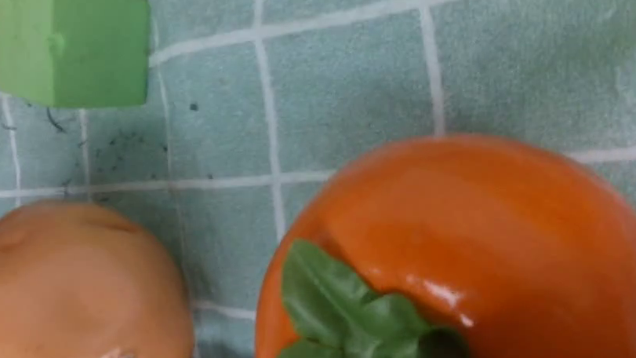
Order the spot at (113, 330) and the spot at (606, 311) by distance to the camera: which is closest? The spot at (606, 311)
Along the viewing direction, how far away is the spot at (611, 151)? 15.4 cm
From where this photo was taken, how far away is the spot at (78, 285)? 19.4 cm
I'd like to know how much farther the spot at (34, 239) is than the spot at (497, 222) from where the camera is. 9.8 cm
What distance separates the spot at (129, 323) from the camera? 19.3 cm
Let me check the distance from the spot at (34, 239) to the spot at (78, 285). 2.0 cm
